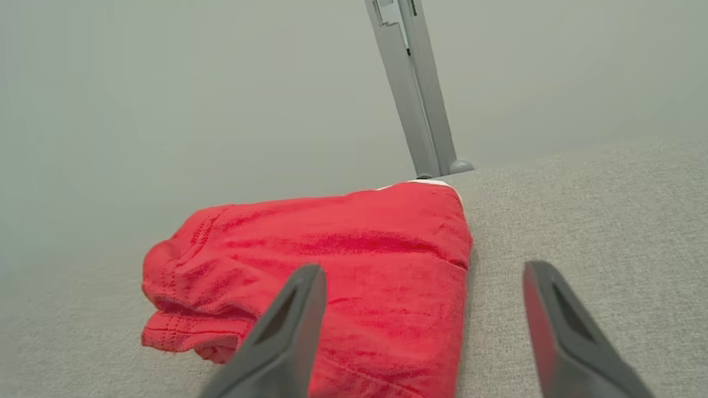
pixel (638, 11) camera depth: 25 in
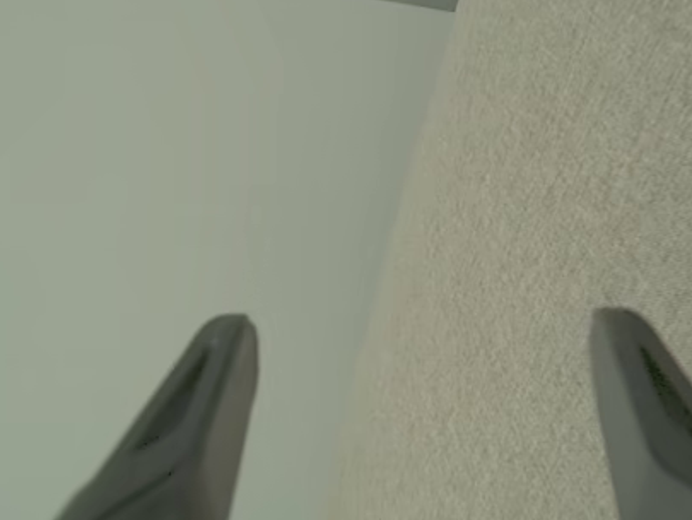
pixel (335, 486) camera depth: 22 in
